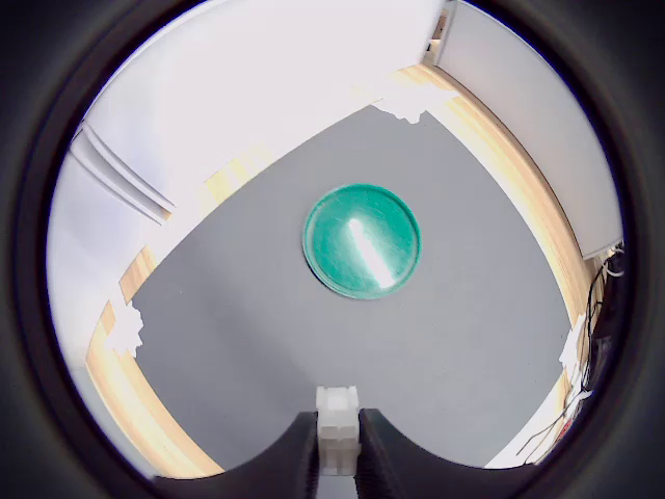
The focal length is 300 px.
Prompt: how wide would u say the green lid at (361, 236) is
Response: Around 8.6 centimeters across.

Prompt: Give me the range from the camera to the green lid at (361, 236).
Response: Approximately 21.8 centimeters.

